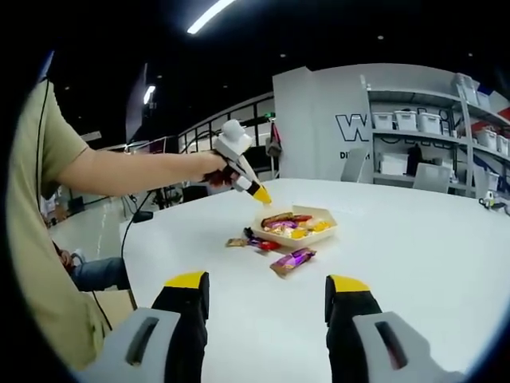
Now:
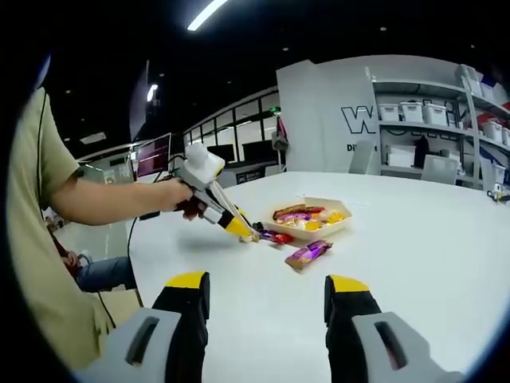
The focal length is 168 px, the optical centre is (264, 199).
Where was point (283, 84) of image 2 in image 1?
[279, 91]
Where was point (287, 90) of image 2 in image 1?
[282, 96]
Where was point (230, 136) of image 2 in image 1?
hidden
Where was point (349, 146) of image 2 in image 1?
[342, 153]
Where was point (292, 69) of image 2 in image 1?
[289, 76]
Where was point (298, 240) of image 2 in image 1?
[284, 247]
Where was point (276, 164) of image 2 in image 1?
[269, 170]
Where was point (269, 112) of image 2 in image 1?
[264, 117]
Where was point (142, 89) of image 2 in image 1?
[140, 89]
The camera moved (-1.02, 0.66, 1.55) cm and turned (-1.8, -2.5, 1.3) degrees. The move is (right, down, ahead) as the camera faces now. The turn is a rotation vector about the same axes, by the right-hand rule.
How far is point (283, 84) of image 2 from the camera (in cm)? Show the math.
In image 1: (279, 91)
Lens distortion: too large to triangulate
Depth ~ 256.0 cm
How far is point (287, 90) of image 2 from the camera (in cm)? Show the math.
In image 1: (282, 96)
Lens distortion: too large to triangulate
Depth ~ 256.1 cm
